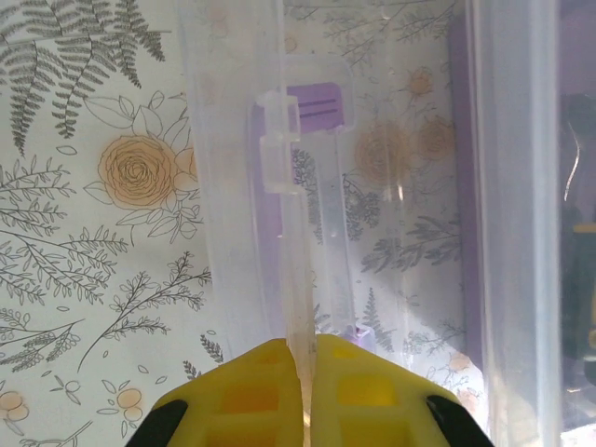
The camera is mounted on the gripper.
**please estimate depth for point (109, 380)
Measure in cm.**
20.3 cm

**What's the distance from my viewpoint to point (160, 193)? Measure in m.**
0.201 m

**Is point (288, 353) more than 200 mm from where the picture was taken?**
no

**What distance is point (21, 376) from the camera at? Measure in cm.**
19.1 cm

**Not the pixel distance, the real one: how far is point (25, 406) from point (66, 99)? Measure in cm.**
16.4 cm

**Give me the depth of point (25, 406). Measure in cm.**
19.2 cm

